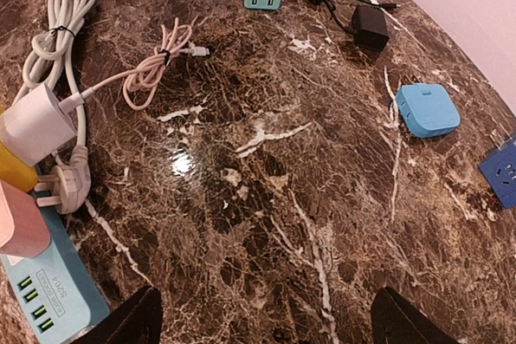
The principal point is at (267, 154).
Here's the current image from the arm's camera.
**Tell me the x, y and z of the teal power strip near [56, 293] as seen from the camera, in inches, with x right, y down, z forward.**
-5.1, 3.4, 5.5

